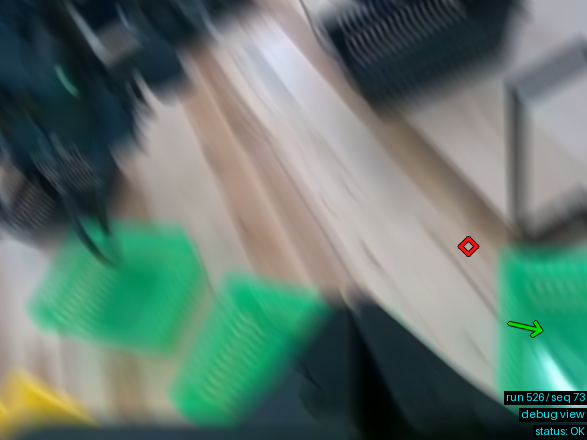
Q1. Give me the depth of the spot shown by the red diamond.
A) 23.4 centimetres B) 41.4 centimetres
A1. B) 41.4 centimetres

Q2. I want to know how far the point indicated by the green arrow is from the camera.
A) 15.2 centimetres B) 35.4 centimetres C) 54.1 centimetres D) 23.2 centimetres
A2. B) 35.4 centimetres

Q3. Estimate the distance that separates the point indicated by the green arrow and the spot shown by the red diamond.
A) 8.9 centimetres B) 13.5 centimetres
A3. A) 8.9 centimetres

